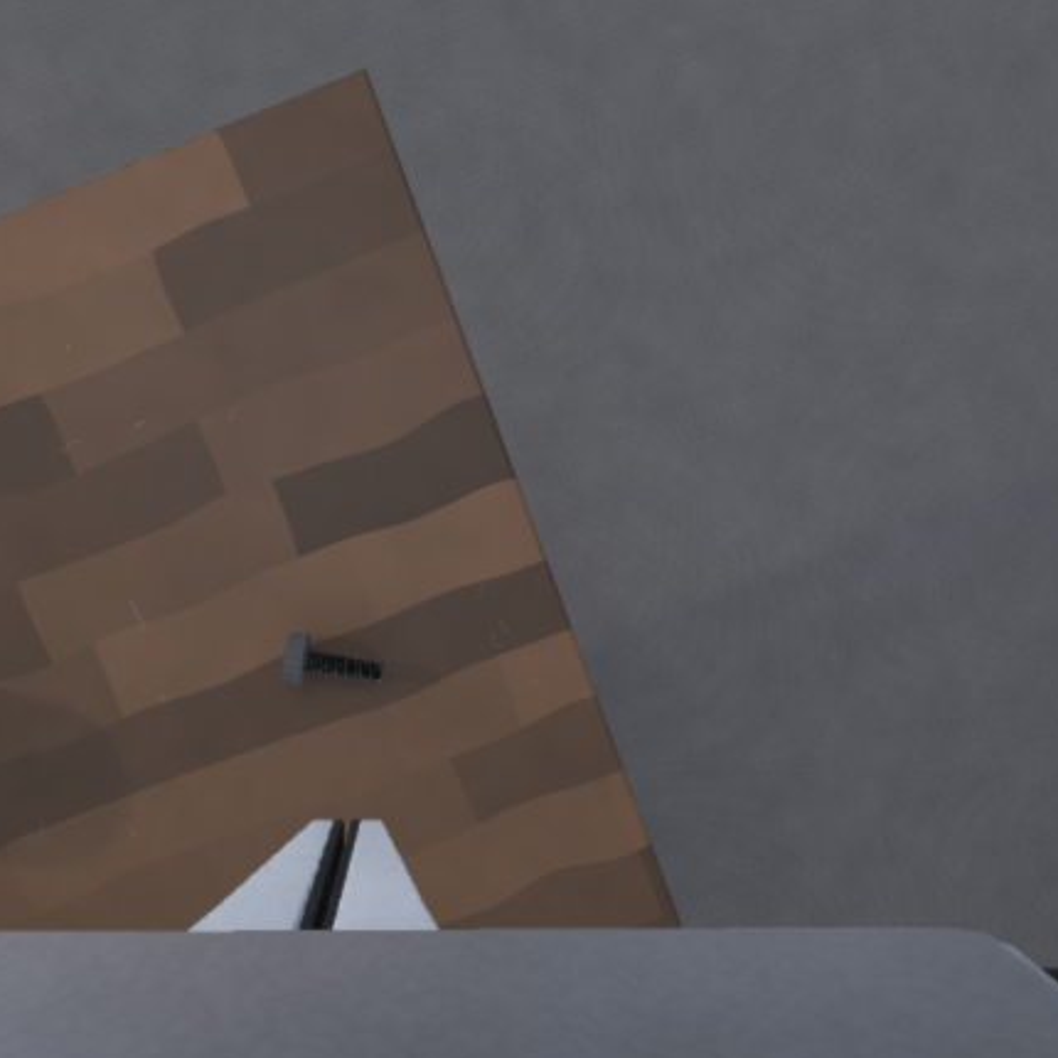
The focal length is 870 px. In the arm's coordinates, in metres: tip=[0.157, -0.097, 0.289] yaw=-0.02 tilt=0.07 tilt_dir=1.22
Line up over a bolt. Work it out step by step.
Bolt: at (323, 663)
Where the gripper would land: (402, 628)
Error right in the picture ≈ -0.037 m
Error up in the picture ≈ -0.014 m
Picture right, in the arm's axes = (cos(yaw), sin(yaw)) = (cos(-0.02), sin(-0.02)) = (1.000, -0.020)
Picture up, in the arm's axes = (-sin(yaw), cos(yaw)) = (0.020, 1.000)
Move = error right × picture right + error up × picture up = -0.037 × (1.000, -0.020) + (-0.014) × (0.020, 1.000) = (-0.037, -0.013) m
Goal = tip + move = (0.157, -0.097) + (-0.037, -0.013) = (0.120, -0.110) m
Distance to move = √((-0.037)² + (-0.013)²) = 0.039 m
Lined up before the move (within 0.02 m)? 0.039 ≥ 0.02, so no
